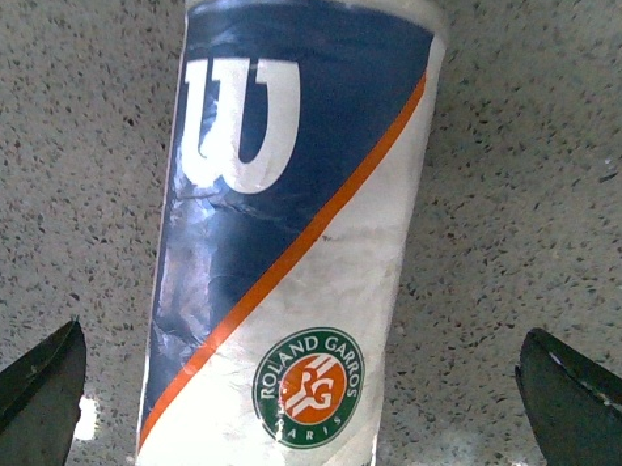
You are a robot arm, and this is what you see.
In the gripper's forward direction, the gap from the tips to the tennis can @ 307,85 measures 4 centimeters.
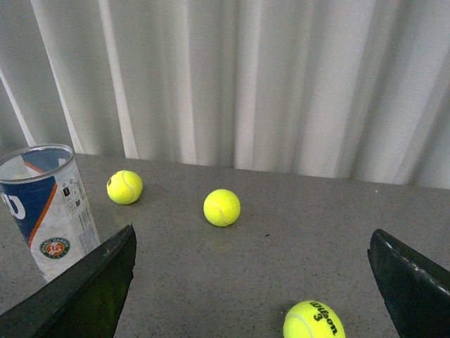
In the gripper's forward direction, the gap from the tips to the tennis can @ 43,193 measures 15 centimeters.
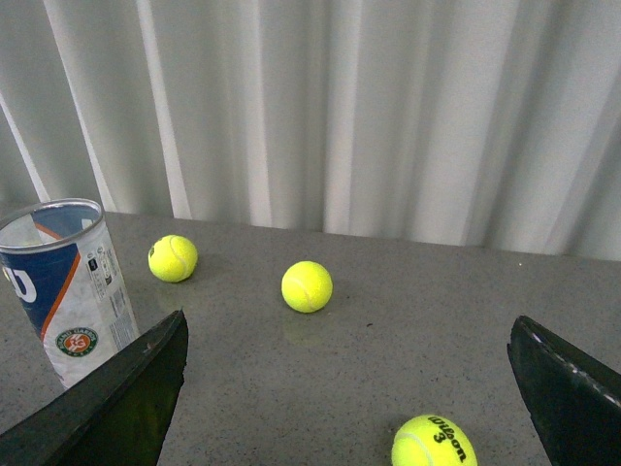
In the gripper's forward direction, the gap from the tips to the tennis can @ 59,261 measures 15 centimeters.
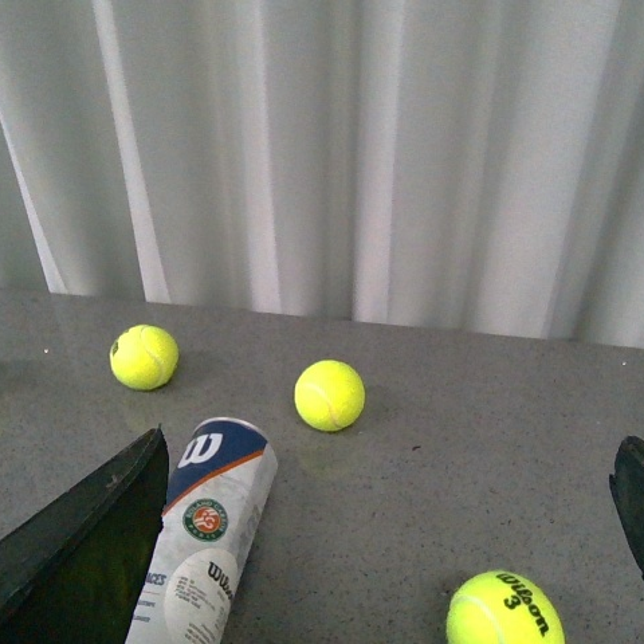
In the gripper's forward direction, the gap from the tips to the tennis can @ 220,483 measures 19 centimeters.
